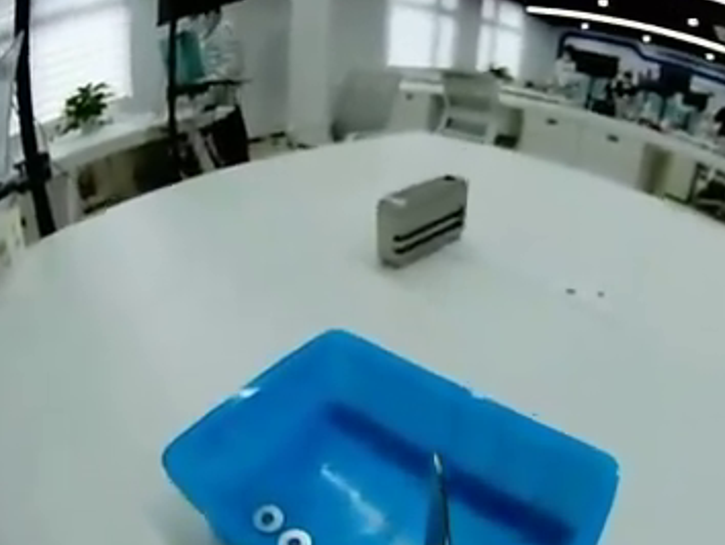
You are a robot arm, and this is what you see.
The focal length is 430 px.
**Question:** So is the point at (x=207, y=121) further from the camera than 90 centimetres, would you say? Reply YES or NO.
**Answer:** YES

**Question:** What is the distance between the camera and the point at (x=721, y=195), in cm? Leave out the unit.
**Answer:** 314.0

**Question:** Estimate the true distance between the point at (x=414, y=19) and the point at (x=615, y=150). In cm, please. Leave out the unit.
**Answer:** 365.9

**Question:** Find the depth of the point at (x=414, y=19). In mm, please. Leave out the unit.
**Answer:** 4678

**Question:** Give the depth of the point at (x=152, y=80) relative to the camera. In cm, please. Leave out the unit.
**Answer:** 356.3

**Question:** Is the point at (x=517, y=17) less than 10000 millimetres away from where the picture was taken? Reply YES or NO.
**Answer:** YES

